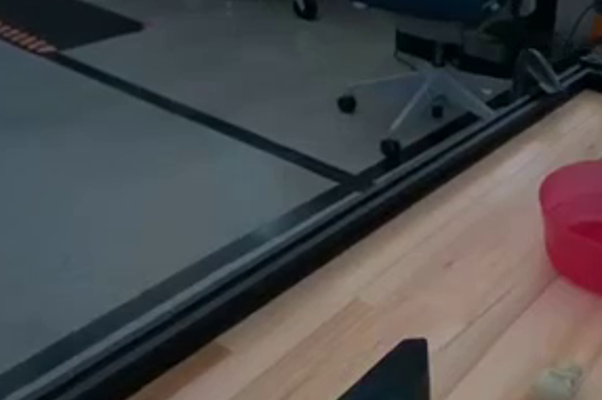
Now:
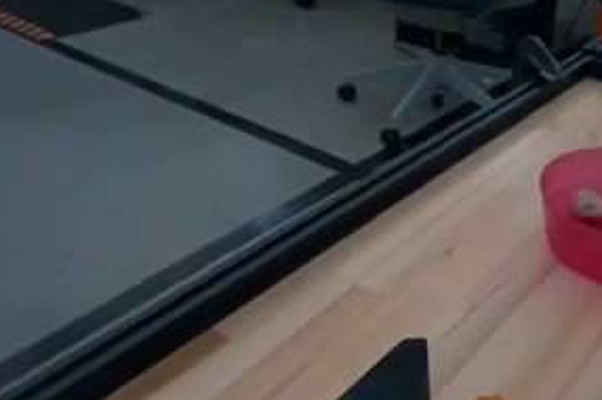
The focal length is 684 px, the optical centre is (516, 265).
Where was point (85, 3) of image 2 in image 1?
[86, 15]
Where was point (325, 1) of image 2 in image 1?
[326, 12]
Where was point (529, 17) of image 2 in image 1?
[528, 27]
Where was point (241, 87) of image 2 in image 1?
[241, 98]
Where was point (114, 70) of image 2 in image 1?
[116, 82]
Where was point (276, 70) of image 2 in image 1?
[277, 82]
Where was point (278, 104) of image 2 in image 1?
[279, 115]
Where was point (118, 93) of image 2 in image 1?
[120, 105]
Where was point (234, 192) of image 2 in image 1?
[235, 203]
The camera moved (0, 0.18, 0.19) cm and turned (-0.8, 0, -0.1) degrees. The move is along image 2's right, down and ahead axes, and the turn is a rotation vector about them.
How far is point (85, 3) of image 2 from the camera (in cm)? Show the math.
In image 1: (86, 15)
Lens distortion: small
With the camera's turn undone = (86, 15) rotated by (0.8, 0, 0.1) degrees = (84, 3)
Disparity in x = 84 - 85 = -1 px, too small to triangulate
Depth by eye: about 314.6 cm
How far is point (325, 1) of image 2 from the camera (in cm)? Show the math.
In image 1: (326, 12)
Lens distortion: small
With the camera's turn undone = (326, 12) rotated by (0.8, 0, 0.1) degrees = (325, 1)
Disparity in x = 325 - 325 = 0 px, too small to triangulate
Depth by eye: about 343.2 cm
